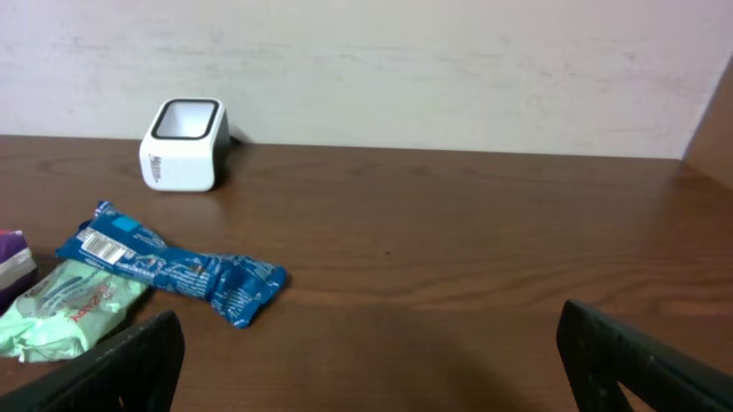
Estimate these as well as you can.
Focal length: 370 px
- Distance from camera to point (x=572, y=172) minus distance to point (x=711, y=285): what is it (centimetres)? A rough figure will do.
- 19 centimetres
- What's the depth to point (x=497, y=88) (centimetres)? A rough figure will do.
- 52 centimetres
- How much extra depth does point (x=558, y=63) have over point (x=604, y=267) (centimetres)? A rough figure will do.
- 15 centimetres
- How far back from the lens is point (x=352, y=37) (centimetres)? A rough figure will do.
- 49 centimetres
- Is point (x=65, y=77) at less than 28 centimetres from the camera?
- no
